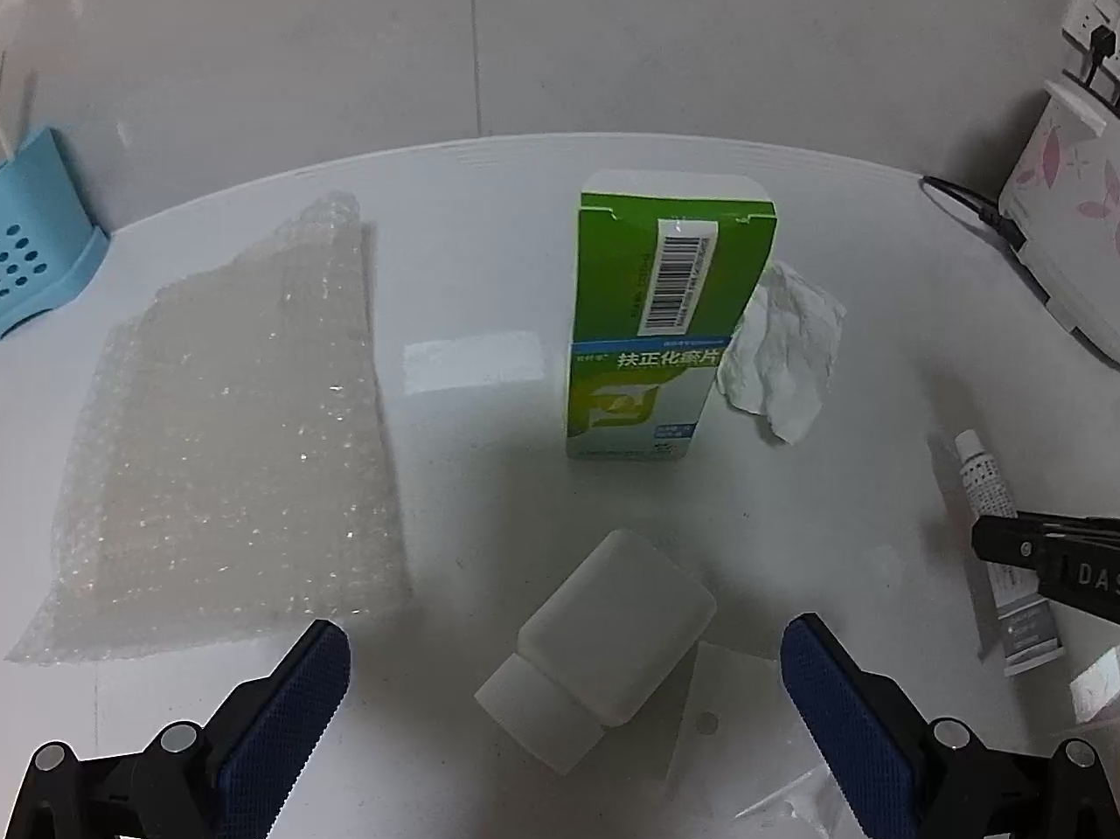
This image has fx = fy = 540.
If the robot picked up the tissue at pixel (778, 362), which horizontal direction would it need to carry it to reach the white plastic bottle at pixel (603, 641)? left
Measured from the white plastic bottle, is the tissue up or down in the camera frame? up
With an aperture of 2 cm, is the gripper wide enough for the white plastic bottle? Answer yes or no. no
